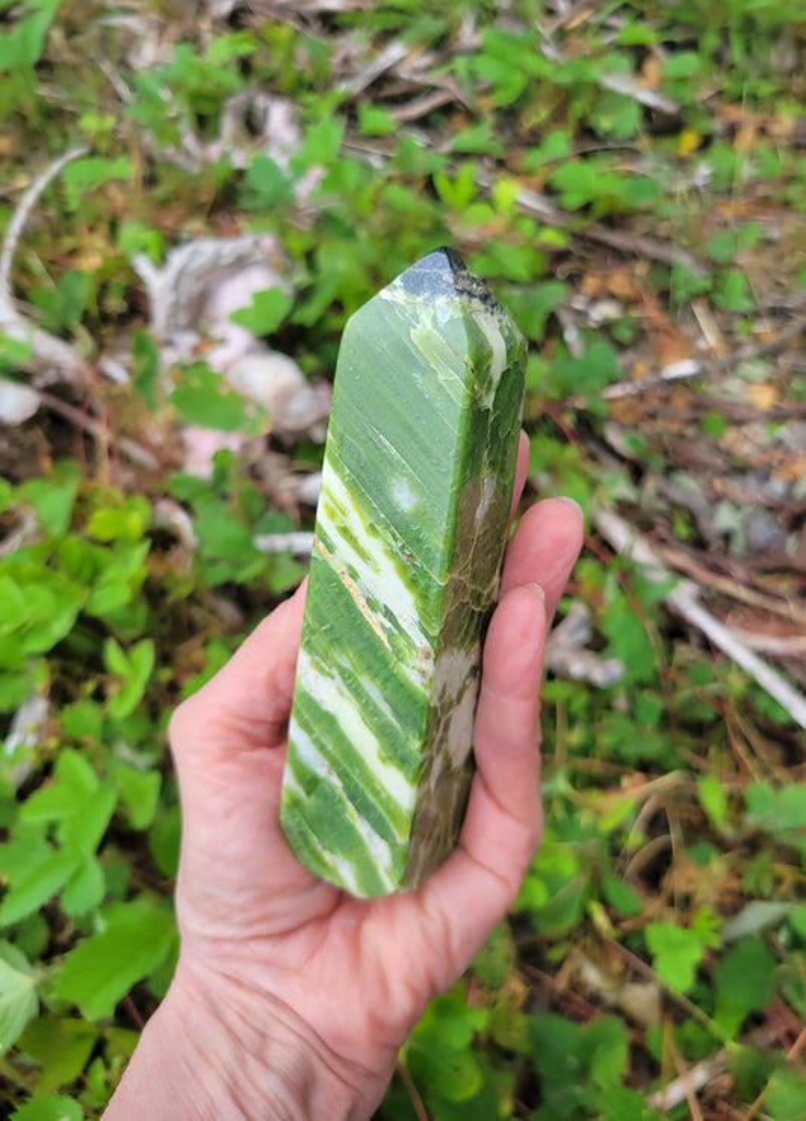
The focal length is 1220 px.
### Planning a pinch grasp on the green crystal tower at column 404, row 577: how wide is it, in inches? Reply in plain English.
Roughly 1.8 inches.

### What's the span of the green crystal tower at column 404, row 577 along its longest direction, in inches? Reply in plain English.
It comes to about 6.2 inches.

